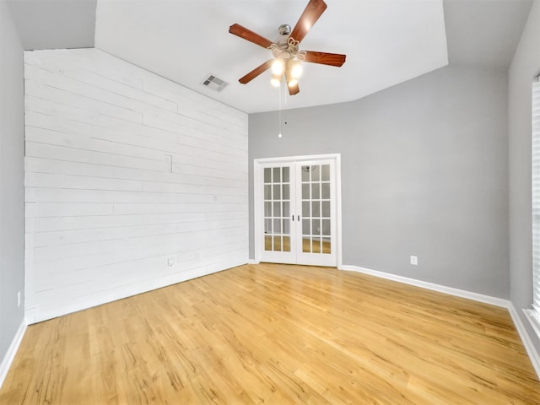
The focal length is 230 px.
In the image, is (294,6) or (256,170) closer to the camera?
(294,6)

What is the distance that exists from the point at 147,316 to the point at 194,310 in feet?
1.60

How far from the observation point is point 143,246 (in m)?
3.20

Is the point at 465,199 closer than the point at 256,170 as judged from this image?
Yes

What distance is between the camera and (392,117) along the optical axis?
12.1 feet

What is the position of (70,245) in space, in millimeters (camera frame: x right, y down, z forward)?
(-2199, 470, 2570)

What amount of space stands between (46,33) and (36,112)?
77 centimetres

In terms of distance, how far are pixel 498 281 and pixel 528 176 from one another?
57.3 inches

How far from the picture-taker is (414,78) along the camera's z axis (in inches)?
134

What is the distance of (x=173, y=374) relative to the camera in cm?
166

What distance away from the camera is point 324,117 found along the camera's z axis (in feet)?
14.2

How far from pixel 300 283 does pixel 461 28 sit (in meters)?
3.52

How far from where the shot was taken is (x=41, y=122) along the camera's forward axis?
2.43 meters

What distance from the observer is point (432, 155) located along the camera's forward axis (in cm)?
328

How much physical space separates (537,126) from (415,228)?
6.11 ft

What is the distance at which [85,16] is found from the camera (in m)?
2.28

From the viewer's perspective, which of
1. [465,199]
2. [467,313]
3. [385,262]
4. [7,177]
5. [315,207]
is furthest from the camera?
[315,207]

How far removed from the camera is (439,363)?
5.75ft

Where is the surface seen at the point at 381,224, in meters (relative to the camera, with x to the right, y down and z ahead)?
(1.84, 0.35, 3.84)

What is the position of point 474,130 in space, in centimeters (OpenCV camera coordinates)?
(255, -90, 291)

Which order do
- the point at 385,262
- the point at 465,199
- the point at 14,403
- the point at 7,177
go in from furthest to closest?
the point at 385,262 → the point at 465,199 → the point at 7,177 → the point at 14,403

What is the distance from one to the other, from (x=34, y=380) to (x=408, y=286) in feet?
13.3

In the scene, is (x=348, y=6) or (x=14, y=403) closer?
(x=14, y=403)
